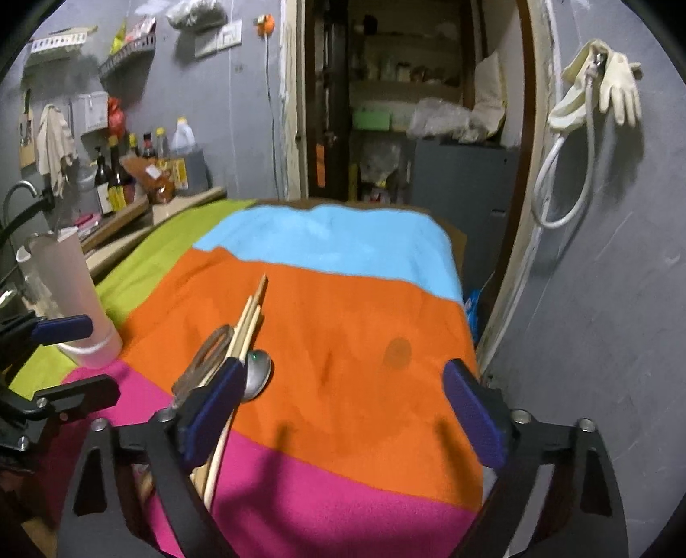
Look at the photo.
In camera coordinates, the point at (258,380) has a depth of 0.172 m.
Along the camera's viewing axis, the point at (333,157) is 1.317 m out.
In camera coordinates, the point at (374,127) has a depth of 1.560 m.
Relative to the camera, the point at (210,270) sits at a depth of 0.294 m.
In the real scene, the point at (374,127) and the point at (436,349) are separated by 1.734 m, point to point.
